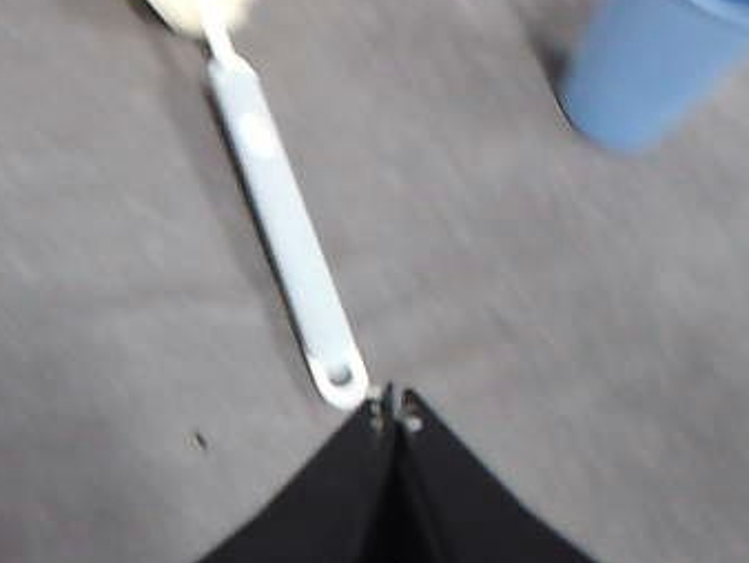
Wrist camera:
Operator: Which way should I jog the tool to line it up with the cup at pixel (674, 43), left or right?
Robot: right
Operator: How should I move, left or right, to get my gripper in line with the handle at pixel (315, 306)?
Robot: left
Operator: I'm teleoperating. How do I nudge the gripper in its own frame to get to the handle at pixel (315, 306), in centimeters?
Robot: left by 3.1 centimetres, down by 9.7 centimetres and forward by 24.8 centimetres
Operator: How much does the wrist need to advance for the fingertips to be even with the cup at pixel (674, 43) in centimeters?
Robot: 34.2 centimetres
